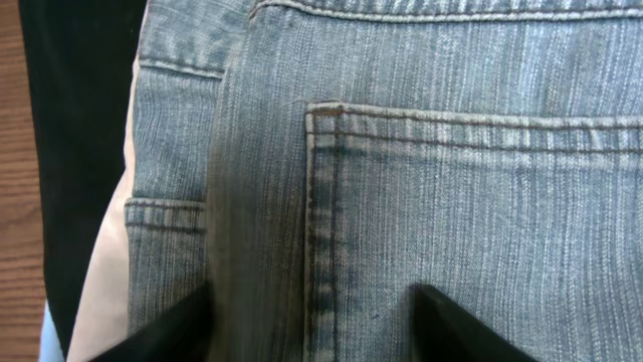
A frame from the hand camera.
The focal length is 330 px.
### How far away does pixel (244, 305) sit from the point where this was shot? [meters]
0.094 m

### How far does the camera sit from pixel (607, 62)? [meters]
0.088 m

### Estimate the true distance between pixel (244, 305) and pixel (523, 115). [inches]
3.8 in

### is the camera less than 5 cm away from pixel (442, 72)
no

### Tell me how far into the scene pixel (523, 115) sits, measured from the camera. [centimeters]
9.2 cm

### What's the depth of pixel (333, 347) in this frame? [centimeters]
9.2 cm

